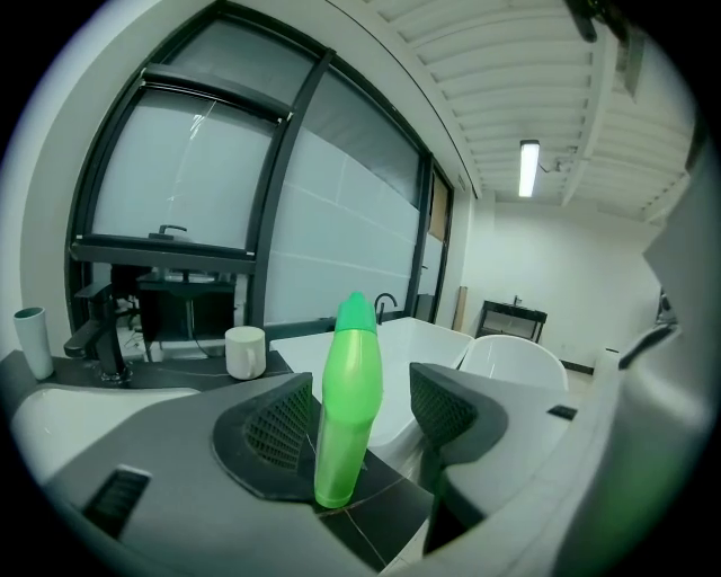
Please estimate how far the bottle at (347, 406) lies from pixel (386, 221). Roughly 1.54 metres.
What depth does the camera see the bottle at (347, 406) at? Roughly 0.10 metres.
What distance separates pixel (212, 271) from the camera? About 0.59 metres from the camera.
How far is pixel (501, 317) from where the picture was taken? Looks like 2.47 metres.
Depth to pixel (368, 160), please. Maybe 1.20 metres.
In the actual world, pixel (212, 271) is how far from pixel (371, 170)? Around 1.30 metres, point to point.
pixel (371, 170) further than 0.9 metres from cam yes
